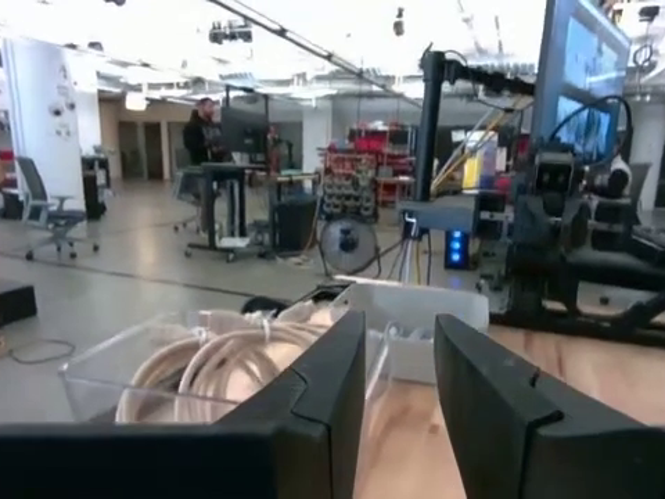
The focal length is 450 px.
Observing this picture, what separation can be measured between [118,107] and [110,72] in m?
0.333

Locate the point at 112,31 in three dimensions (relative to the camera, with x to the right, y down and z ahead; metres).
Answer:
(-2.042, -2.038, 4.307)

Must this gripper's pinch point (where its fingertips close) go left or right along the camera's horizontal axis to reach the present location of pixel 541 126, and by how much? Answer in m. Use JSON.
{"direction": "right", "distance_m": 0.220}

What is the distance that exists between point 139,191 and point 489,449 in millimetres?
5511

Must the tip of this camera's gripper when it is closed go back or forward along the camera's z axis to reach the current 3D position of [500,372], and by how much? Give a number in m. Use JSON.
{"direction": "back", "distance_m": 0.037}

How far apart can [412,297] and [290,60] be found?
4.322 metres

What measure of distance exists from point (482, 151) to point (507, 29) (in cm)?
390.0

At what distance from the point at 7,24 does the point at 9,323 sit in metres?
2.726

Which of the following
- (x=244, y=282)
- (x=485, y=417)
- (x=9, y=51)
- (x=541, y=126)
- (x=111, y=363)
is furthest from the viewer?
(x=9, y=51)

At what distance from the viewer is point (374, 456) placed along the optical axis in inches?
13.70

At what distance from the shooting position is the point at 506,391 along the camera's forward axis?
66 mm

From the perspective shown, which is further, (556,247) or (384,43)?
(384,43)

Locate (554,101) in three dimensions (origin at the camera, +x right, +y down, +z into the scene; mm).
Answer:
(254, -168, 495)

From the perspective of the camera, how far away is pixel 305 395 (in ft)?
0.216

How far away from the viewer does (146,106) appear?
15.466ft

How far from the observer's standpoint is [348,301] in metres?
0.553

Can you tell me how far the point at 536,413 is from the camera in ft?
0.193

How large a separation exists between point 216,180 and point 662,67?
12.463ft

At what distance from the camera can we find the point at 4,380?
1.980 metres

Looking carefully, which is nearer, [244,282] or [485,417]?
[485,417]

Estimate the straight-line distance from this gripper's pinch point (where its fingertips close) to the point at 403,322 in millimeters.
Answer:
426

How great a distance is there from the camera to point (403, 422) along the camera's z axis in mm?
382

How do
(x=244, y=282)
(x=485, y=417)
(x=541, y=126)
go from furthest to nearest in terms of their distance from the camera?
(x=244, y=282)
(x=541, y=126)
(x=485, y=417)

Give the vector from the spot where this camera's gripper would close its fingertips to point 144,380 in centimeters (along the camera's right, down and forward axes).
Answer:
(-17.6, 9.1, 28.1)

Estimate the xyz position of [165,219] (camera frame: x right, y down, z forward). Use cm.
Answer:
(-164.0, -29.3, 453.7)

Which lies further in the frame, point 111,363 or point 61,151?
point 61,151

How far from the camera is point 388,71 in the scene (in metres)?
4.186
